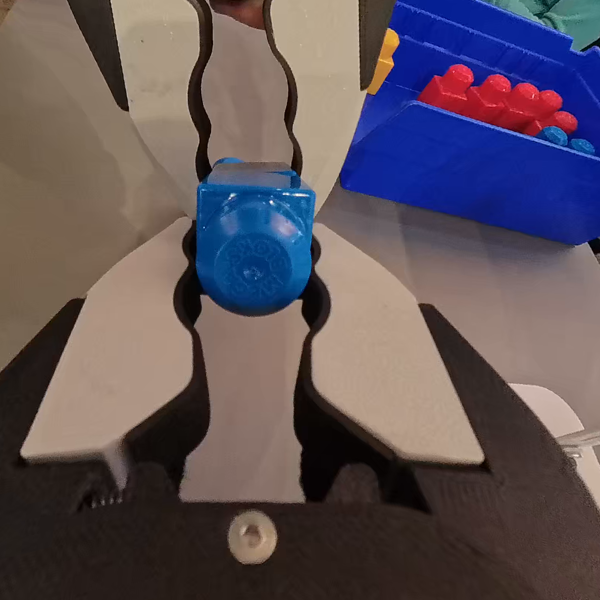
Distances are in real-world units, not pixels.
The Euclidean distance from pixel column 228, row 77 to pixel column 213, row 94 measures 3 centimeters.
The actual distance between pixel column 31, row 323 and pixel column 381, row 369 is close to 20 centimeters.
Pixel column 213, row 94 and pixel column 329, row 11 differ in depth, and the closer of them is pixel column 329, row 11.
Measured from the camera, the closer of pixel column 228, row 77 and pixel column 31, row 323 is pixel column 31, row 323.
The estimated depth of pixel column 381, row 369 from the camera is 8 centimeters.
